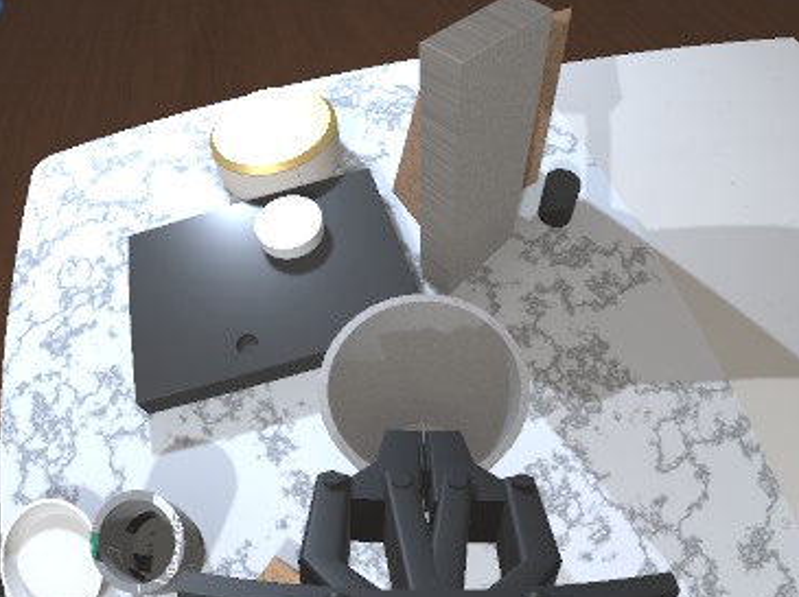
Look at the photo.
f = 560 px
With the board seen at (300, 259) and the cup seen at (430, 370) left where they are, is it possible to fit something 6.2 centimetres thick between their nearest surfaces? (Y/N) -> N.
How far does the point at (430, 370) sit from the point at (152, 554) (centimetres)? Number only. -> 16.3
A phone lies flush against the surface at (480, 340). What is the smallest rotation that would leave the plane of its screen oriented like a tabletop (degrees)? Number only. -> 84
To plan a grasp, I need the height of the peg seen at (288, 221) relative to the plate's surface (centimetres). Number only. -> 0.9
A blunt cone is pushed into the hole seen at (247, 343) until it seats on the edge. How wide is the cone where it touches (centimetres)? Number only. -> 1.2
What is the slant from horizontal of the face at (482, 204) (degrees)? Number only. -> 90
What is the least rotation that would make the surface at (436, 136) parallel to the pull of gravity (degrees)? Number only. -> 0
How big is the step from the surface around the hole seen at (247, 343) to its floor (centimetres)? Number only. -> 0.3
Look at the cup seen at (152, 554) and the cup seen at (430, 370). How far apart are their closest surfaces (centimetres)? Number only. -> 8.3
